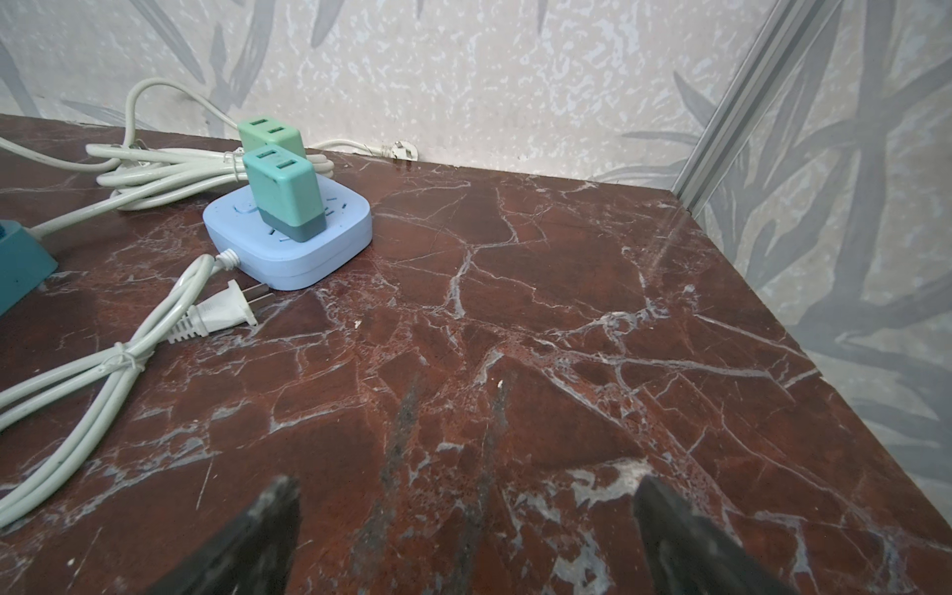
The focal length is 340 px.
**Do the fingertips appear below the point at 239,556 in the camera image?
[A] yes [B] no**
[B]

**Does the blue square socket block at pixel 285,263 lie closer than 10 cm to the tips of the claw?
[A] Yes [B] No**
[B]

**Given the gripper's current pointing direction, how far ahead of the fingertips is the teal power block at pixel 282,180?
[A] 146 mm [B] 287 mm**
[A]

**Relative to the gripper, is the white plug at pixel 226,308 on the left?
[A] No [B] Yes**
[B]

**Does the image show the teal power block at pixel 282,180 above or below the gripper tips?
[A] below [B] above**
[B]

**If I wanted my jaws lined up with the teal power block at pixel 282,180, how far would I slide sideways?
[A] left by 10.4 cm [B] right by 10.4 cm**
[A]

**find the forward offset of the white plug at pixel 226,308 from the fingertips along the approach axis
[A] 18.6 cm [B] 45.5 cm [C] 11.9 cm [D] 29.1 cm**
[C]

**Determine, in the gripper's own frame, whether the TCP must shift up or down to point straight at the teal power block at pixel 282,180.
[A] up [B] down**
[A]

